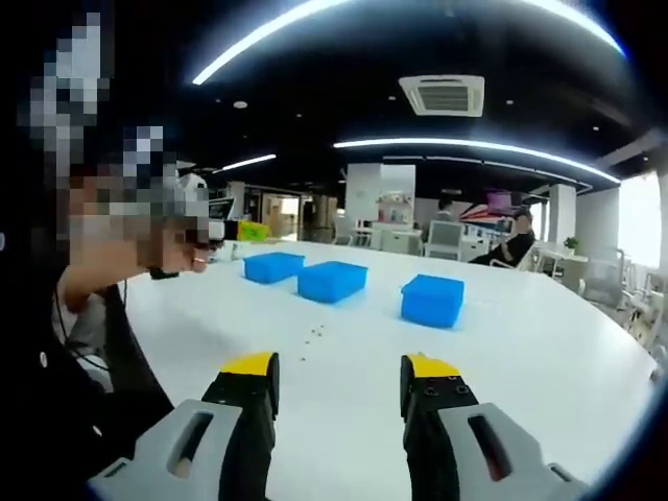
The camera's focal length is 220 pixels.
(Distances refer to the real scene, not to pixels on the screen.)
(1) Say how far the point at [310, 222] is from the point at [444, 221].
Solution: 292.6 cm.
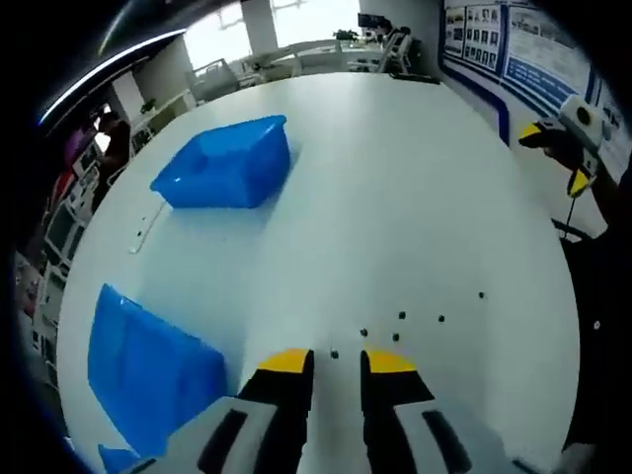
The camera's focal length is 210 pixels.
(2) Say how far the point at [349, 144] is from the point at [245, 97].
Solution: 51.8 cm.
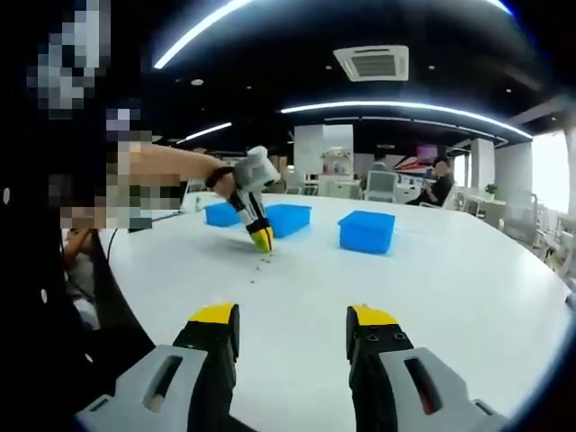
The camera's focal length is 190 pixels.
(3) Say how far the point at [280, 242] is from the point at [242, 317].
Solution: 25.4 cm.
